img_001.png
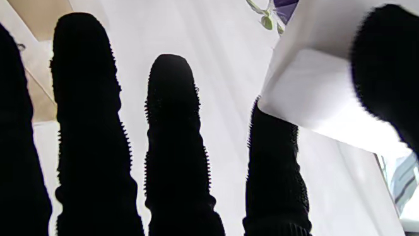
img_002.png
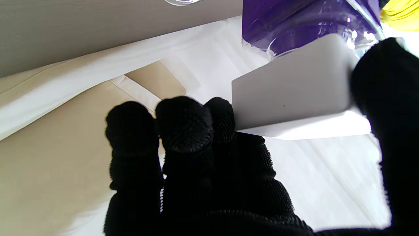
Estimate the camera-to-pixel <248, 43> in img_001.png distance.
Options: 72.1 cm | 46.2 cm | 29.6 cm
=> 72.1 cm
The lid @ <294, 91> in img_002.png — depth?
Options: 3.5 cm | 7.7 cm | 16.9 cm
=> 7.7 cm
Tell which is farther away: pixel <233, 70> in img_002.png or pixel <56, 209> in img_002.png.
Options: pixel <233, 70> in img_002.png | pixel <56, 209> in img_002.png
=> pixel <233, 70> in img_002.png
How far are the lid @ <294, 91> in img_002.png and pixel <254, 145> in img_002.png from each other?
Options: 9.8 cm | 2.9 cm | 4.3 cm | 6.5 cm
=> 4.3 cm
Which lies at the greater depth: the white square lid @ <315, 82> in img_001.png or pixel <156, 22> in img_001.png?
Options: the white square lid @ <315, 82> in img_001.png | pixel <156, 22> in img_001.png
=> pixel <156, 22> in img_001.png
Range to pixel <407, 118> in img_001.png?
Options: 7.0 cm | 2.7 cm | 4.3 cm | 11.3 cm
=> 7.0 cm
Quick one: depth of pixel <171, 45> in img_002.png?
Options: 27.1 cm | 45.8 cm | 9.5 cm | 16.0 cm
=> 45.8 cm
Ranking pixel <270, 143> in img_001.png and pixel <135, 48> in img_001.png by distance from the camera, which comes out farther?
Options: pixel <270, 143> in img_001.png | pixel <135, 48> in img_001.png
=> pixel <135, 48> in img_001.png
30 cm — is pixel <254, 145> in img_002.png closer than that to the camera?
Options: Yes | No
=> Yes
